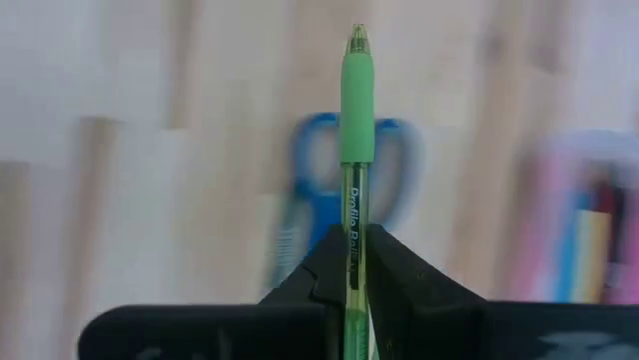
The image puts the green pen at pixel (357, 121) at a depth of 9.7 cm.
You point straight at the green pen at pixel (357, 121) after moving 0.1 cm right and 3.8 cm up.
